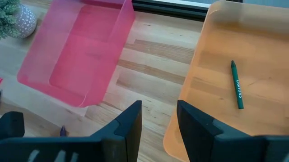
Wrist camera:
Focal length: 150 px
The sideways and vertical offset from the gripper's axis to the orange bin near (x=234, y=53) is 16cm right and 1cm up.
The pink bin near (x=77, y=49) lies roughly 33cm from the fingertips.
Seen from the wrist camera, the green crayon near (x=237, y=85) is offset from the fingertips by 15cm right.
